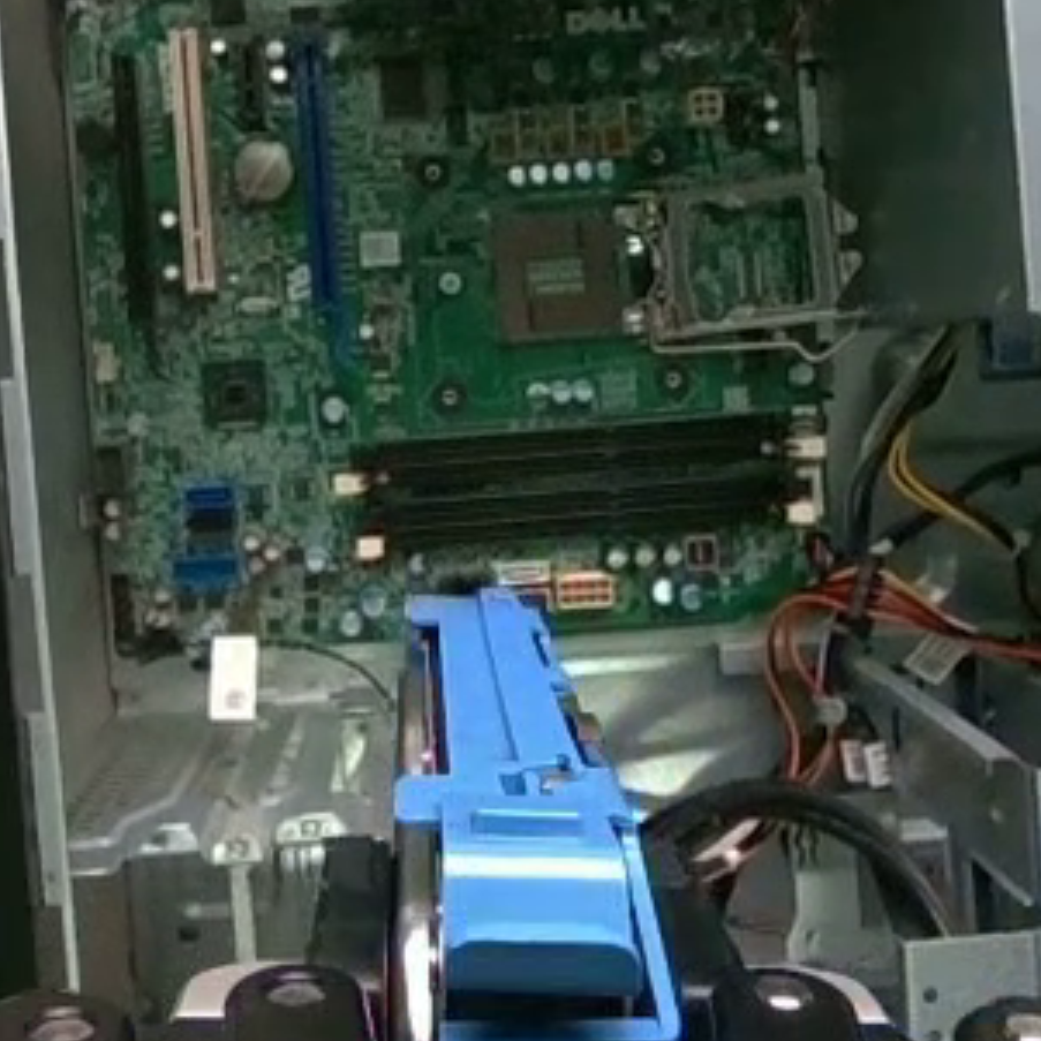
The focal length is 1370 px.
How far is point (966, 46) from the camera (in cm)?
33.8
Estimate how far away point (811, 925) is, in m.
0.42
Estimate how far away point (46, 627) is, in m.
0.31
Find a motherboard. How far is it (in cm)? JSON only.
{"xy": [461, 268], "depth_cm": 45.6}
